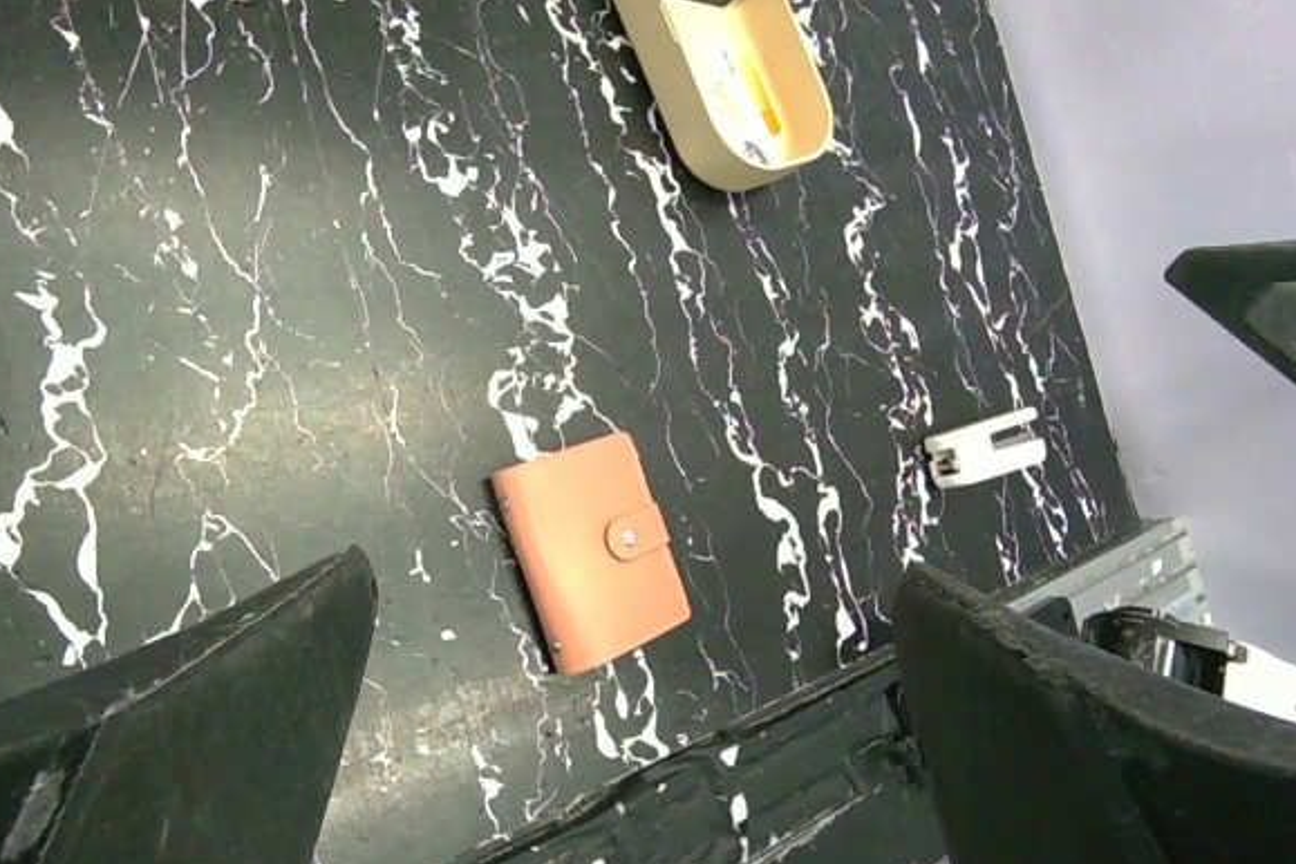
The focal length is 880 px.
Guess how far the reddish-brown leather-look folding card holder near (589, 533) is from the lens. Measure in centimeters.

43.4 centimeters

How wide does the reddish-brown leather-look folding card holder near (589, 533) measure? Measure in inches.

3.1 inches

